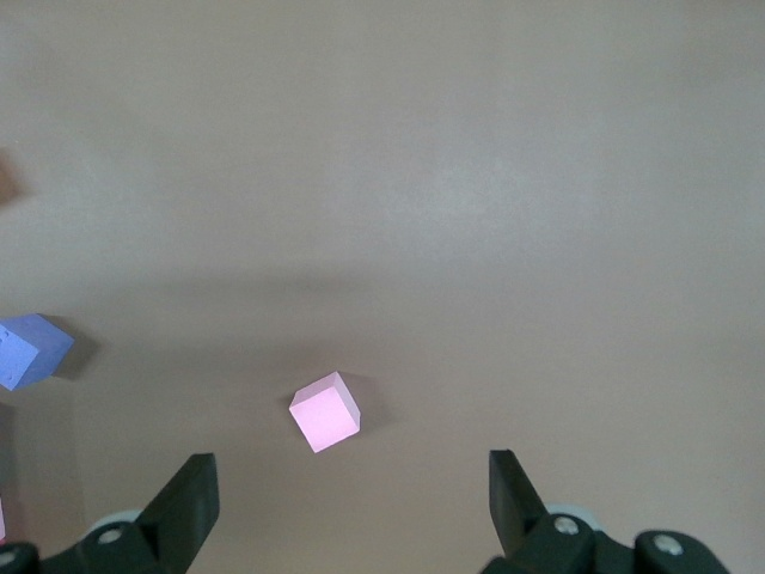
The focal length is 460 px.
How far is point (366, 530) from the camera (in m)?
0.61
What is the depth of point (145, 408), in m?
0.59
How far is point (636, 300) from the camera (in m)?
0.58
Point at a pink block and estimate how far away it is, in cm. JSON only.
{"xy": [325, 411], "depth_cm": 53.1}
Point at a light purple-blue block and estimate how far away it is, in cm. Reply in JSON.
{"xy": [32, 346], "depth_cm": 52.0}
